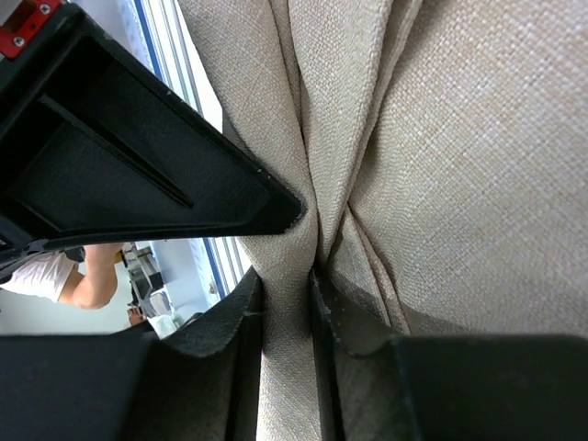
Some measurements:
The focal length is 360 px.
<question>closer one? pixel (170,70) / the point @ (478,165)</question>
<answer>the point @ (478,165)</answer>
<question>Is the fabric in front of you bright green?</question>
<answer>No, it's beige.</answer>
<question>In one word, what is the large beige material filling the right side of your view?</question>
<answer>Fabric</answer>
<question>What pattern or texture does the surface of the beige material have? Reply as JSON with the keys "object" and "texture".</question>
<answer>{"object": "beige material", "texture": "woven"}</answer>
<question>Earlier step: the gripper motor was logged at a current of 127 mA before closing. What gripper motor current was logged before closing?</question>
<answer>127 mA</answer>
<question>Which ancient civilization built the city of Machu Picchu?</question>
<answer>Machu Picchu was built by the Inca civilization.</answer>
